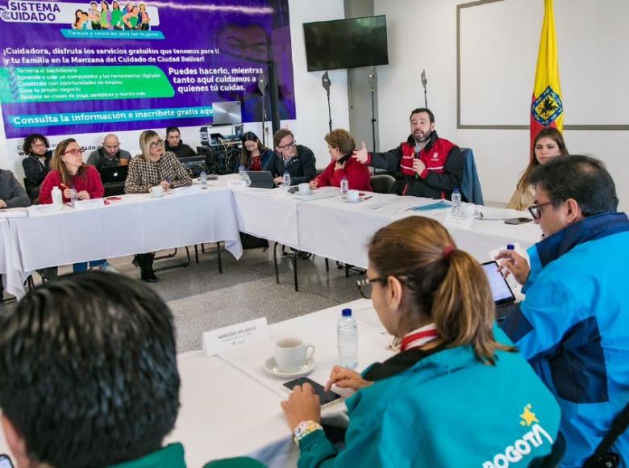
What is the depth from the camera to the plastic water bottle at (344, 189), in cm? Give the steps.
Opposite edges: (343, 177), (345, 198)
True size across the line of sight ≈ 15.2 cm
Apparent size = √((345 − 343)² + (198 − 177)²) = 21 px
Focal length ≈ 590 px
Depth = focal length × true size / apparent size = 590 × 15.2 / 21 = 427.0 cm
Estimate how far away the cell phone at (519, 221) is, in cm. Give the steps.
Opposite edges: (504, 222), (531, 219)
True size across the line of sight ≈ 14.7 cm
Apparent size = √((531 − 504)² + (222 − 219)²) = 27 px
Depth = focal length × true size / apparent size = 590 × 14.7 / 27 = 321.2 cm
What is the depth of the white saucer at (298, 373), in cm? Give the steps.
Opposite edges: (264, 366), (314, 368)
True size across the line of sight ≈ 13.3 cm
Apparent size = √((314 − 264)² + (368 − 366)²) = 50 px
Depth = focal length × true size / apparent size = 590 × 13.3 / 50 = 156.9 cm
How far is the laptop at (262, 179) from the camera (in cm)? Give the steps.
Opposite edges: (248, 179), (274, 179)
True size across the line of sight ≈ 21.1 cm
Apparent size = 274 − 248 = 26 px
Depth = focal length × true size / apparent size = 590 × 21.1 / 26 = 478.8 cm
